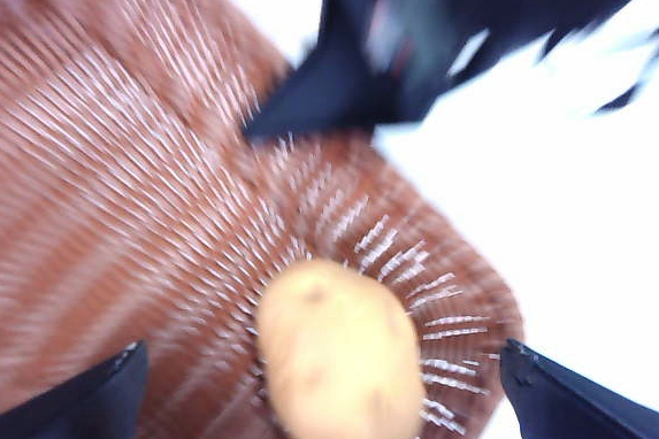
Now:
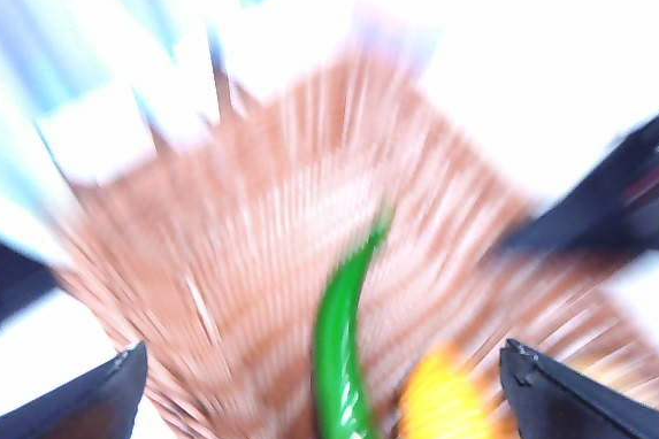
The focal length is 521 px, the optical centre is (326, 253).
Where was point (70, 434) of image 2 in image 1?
on the gripper
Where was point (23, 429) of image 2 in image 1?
on the gripper
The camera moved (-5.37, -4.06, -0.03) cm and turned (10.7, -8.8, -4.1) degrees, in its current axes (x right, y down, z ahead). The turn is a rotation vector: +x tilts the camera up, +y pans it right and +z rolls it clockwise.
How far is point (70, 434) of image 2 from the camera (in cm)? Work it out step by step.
In image 1: it moves with the camera, so can't triangulate
Depth ≈ 9.8 cm
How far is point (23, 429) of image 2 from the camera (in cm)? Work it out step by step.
In image 1: it moves with the camera, so can't triangulate
Depth ≈ 8.8 cm
